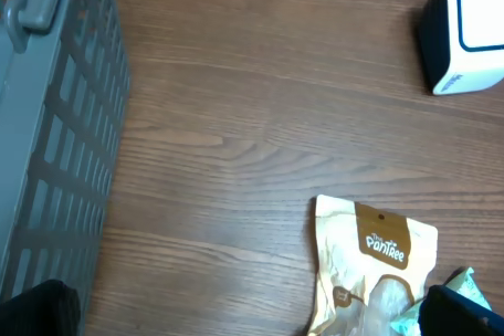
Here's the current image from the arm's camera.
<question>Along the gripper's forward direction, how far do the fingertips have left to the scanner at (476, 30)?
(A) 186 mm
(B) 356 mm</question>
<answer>(B) 356 mm</answer>
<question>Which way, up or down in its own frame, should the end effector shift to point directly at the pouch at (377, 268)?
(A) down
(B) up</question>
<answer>(A) down</answer>
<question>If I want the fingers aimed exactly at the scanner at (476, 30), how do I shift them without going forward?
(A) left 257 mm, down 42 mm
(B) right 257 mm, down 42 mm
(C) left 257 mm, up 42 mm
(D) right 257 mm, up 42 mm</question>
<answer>(D) right 257 mm, up 42 mm</answer>
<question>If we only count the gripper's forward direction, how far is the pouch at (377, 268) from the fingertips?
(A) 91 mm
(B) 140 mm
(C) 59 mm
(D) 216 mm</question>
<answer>(D) 216 mm</answer>
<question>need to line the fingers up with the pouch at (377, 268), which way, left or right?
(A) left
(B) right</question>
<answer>(B) right</answer>
